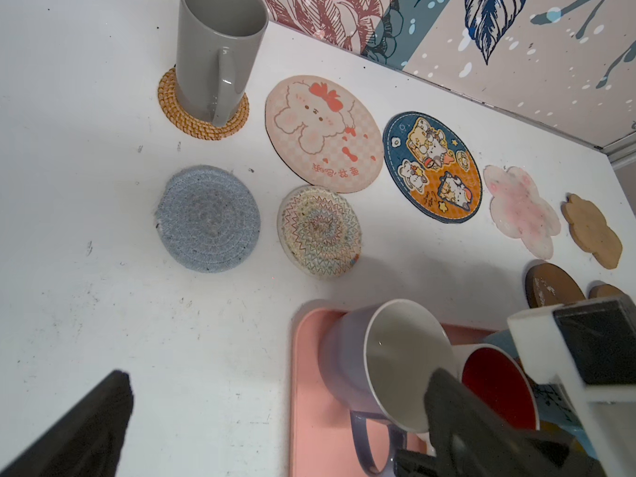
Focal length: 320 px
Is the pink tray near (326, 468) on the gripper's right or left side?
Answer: right
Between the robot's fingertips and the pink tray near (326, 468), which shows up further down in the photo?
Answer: the pink tray near (326, 468)
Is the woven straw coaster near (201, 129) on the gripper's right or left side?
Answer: left
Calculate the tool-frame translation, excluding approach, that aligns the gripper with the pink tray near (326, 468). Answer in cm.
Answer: right: 4.3 cm, then down: 22.5 cm
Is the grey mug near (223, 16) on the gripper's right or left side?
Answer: left
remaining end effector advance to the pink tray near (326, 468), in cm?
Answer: 8.3 cm
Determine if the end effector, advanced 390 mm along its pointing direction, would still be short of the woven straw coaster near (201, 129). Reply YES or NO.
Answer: NO
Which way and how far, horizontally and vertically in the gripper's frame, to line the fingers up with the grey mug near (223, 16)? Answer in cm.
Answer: left: 5.4 cm, then up: 10.2 cm
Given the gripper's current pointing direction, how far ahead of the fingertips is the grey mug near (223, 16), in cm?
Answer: 30.7 cm
